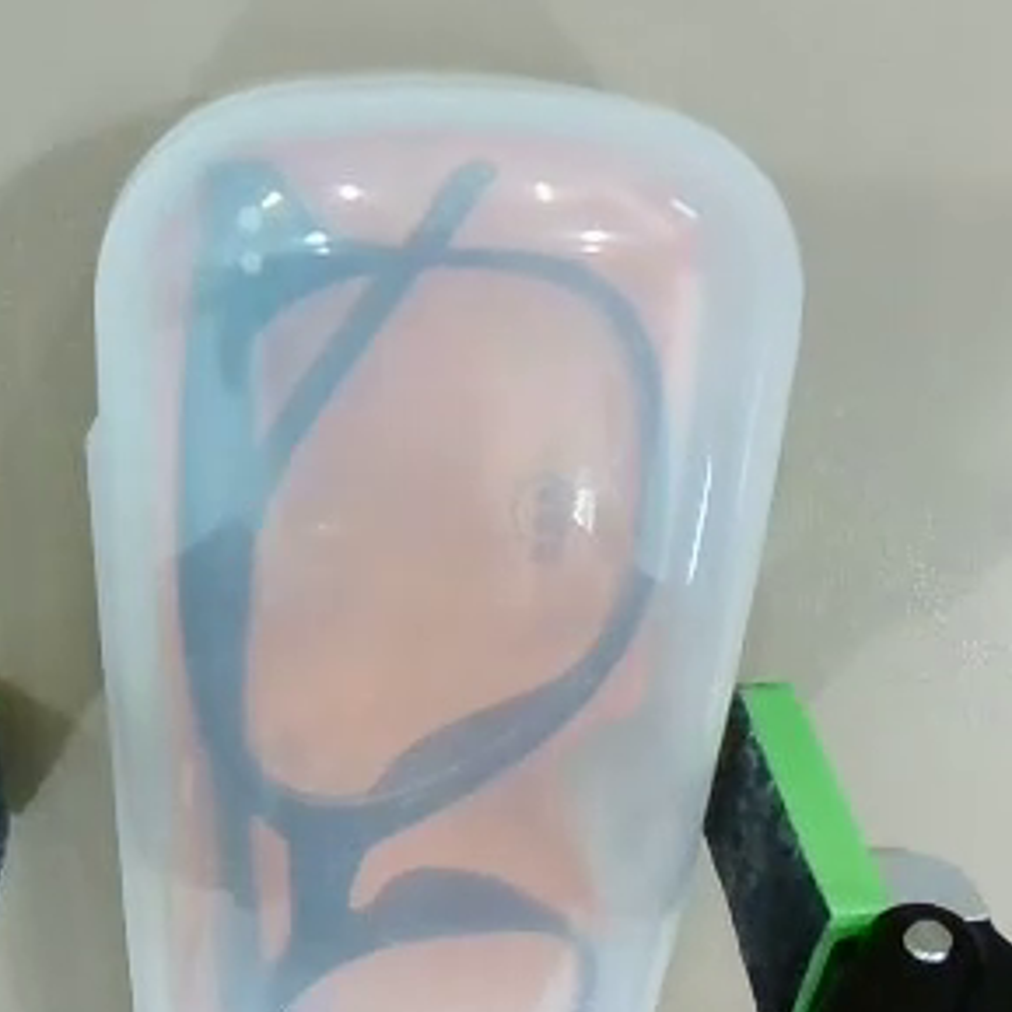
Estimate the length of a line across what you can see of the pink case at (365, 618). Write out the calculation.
True span ≈ 6.6 cm
Endpoints: (99, 613), (744, 626)
Span in pixels = sqrt((744 - 99)^2 + (626 - 613)^2) = 645 px
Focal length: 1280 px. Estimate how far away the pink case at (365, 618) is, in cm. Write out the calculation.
Distance from the camera = focal length * true span / span in pixels = 1280 * 6.6 / 645 = 13.1 cm
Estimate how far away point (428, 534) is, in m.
0.122
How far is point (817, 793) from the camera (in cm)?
11.3
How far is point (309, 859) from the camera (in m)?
0.131
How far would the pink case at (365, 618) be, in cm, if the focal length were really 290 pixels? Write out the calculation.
Distance from the camera = focal length * true span / span in pixels = 290 * 6.6 / 645 = 3.0 cm
